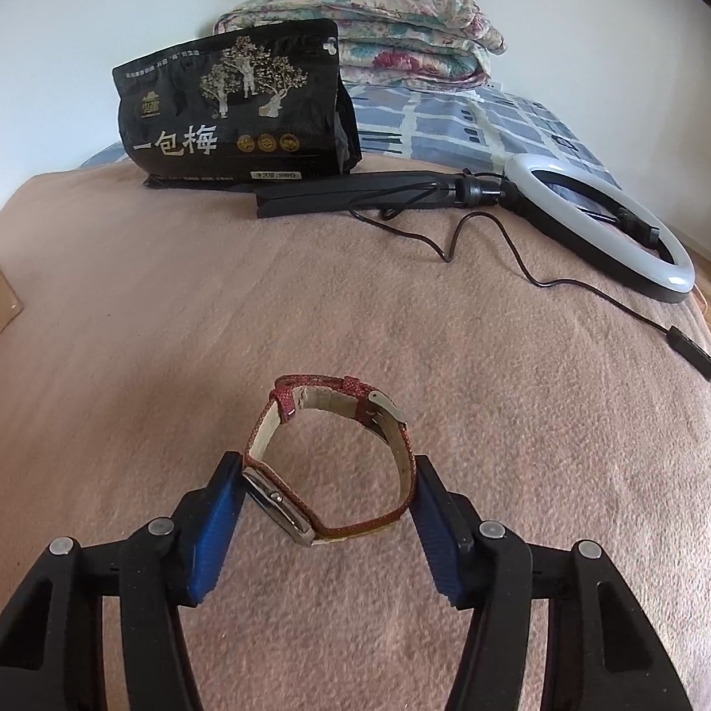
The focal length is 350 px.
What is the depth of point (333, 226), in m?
0.249
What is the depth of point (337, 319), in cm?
19.6
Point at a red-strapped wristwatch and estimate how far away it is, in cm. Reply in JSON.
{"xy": [346, 396], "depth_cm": 12.4}
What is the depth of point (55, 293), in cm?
22.8
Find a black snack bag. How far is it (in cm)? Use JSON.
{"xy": [256, 103], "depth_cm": 22.3}
